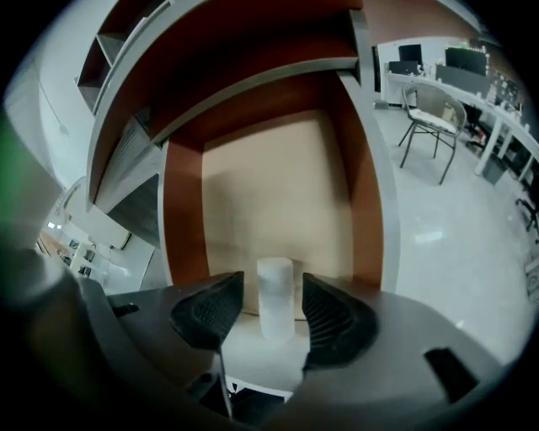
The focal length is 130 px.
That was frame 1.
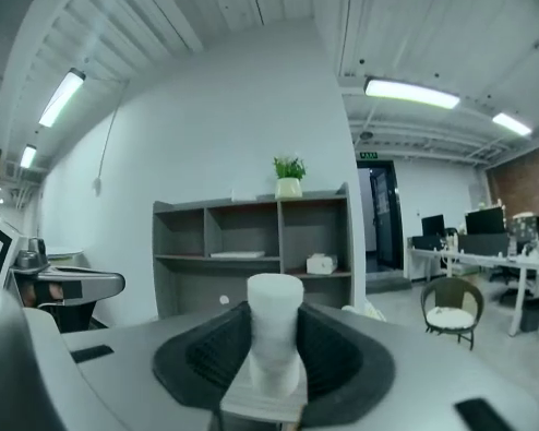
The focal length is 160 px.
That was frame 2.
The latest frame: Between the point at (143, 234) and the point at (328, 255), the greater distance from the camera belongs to the point at (143, 234).
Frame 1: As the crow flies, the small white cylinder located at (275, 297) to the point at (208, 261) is ten centimetres.
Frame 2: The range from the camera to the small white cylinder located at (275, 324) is nine centimetres.
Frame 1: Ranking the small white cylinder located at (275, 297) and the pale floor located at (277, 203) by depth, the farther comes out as the pale floor.
